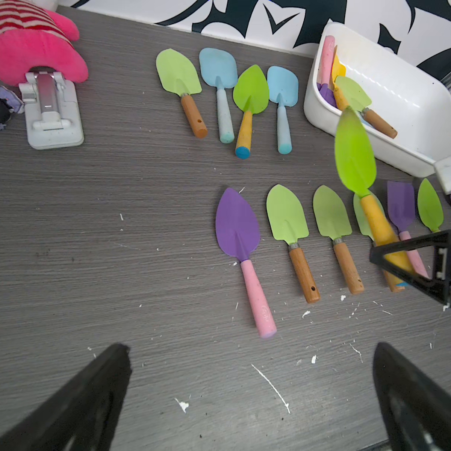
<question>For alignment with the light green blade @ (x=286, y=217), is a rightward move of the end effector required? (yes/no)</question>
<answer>yes</answer>
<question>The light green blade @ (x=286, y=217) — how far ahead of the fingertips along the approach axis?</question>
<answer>~328 millimetres</answer>
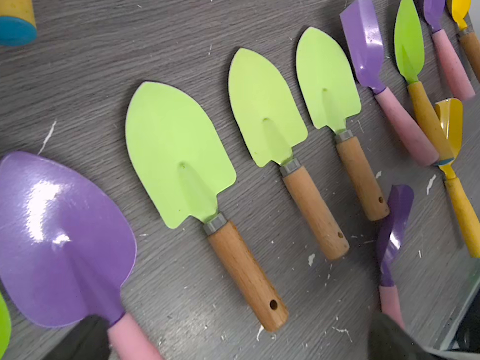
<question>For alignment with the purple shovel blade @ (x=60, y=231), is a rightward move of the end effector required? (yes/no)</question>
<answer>no</answer>
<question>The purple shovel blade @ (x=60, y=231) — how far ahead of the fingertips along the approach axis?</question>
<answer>~91 millimetres</answer>
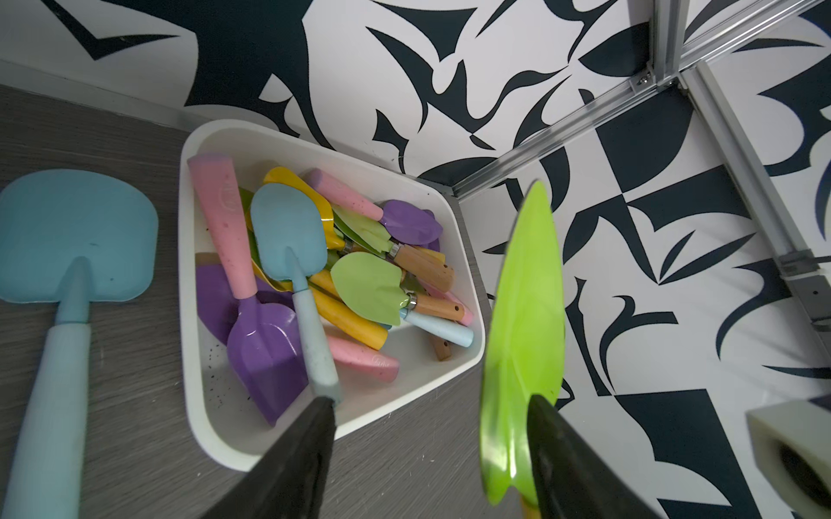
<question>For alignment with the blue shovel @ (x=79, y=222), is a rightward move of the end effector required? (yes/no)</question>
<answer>no</answer>
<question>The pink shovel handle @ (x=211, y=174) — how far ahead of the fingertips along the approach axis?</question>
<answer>~135 millimetres</answer>
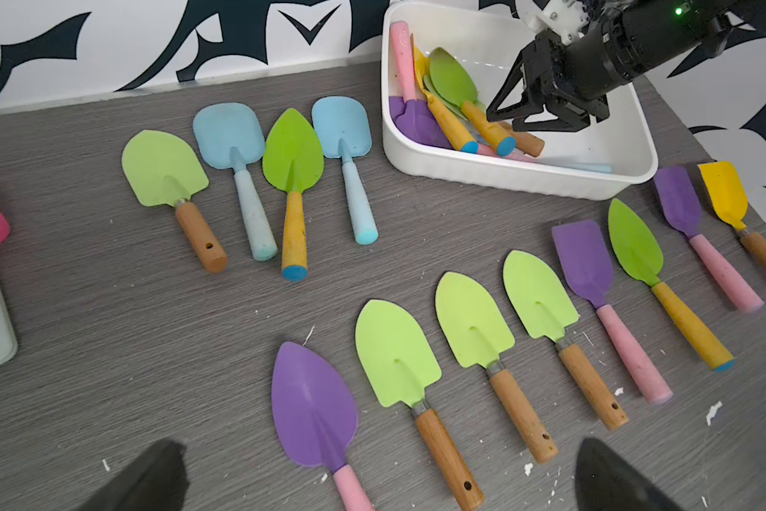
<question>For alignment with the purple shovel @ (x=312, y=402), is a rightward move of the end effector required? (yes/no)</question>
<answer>no</answer>
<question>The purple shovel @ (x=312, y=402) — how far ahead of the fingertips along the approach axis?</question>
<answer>~199 millimetres</answer>
